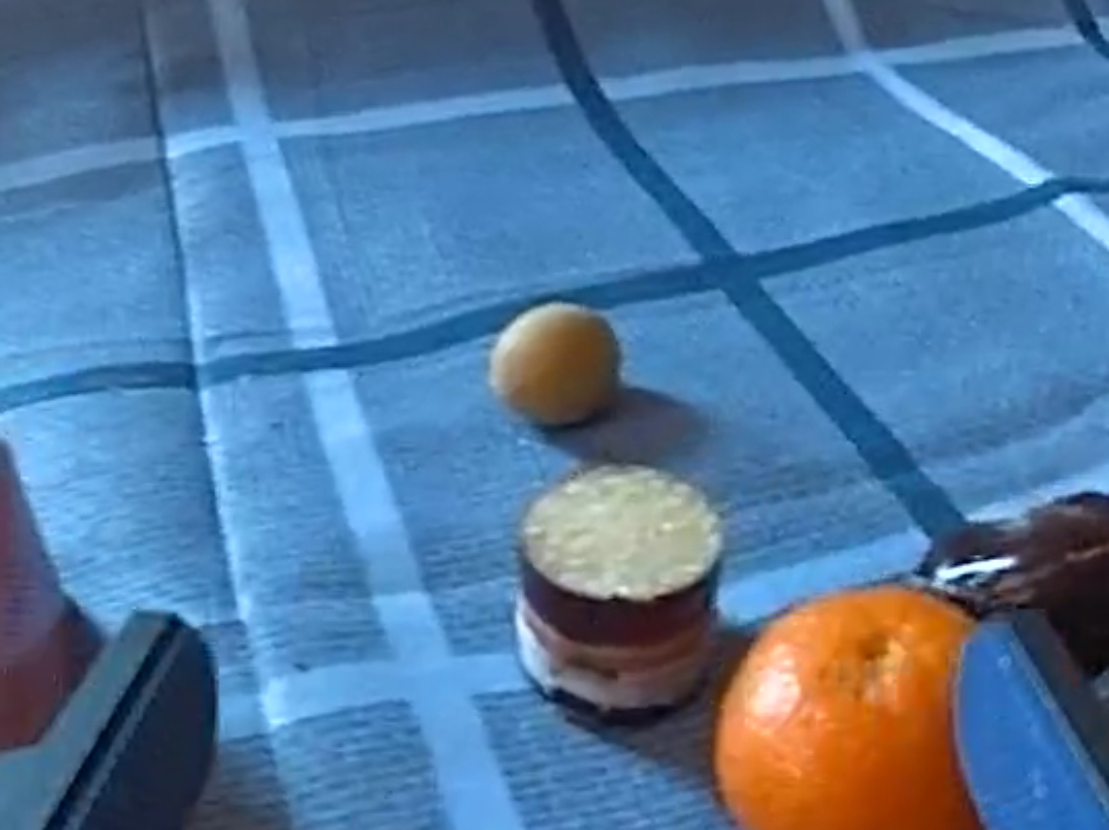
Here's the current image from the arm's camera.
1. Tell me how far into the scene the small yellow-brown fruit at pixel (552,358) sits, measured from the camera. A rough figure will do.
264 millimetres
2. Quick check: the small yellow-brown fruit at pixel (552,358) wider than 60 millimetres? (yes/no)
No
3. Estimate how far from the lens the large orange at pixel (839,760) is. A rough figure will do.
162 millimetres
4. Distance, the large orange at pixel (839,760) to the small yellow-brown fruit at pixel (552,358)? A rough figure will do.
121 millimetres
